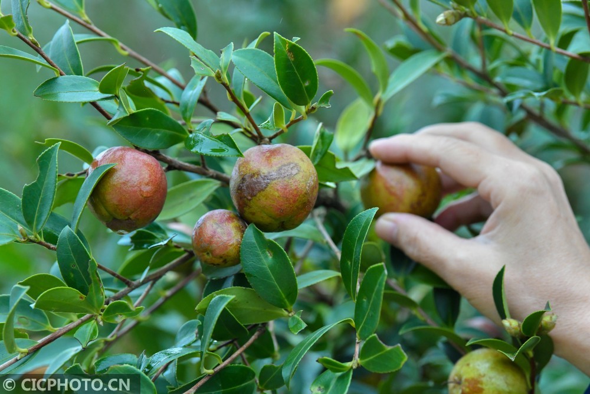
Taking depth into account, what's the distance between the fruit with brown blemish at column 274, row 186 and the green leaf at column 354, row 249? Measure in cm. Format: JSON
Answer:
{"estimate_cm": 5.1}
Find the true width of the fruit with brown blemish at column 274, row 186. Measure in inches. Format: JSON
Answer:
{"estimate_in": 1.7}
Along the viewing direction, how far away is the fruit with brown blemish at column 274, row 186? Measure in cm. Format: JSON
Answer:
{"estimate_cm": 38.7}
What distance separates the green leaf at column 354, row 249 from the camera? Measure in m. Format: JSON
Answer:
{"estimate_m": 0.393}
